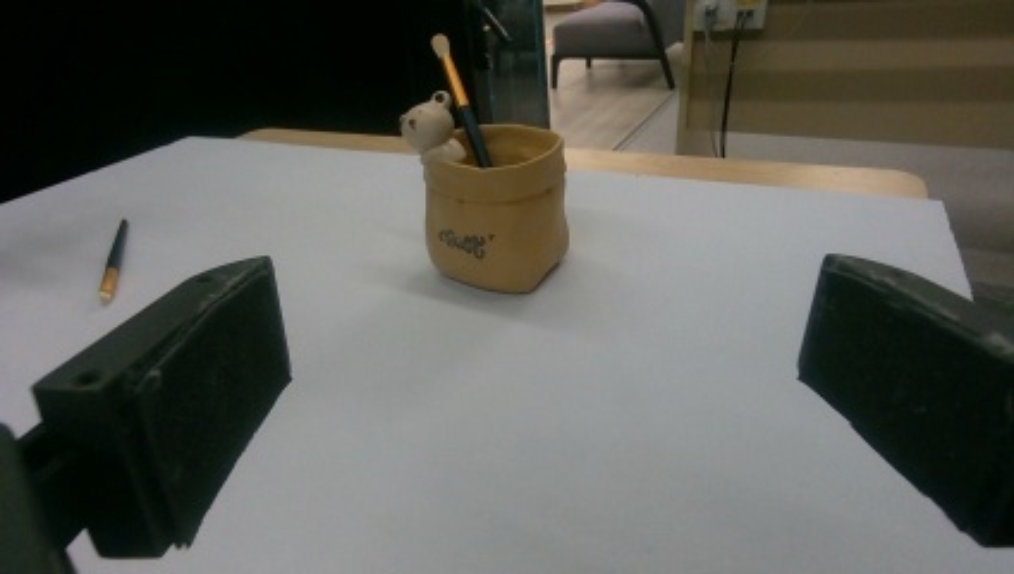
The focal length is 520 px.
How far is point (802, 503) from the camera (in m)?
0.17
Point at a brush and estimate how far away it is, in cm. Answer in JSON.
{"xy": [441, 46], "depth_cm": 31.1}
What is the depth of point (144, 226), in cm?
45.0
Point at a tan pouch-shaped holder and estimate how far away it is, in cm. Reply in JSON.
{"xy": [498, 235], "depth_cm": 27.6}
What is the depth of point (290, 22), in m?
1.44
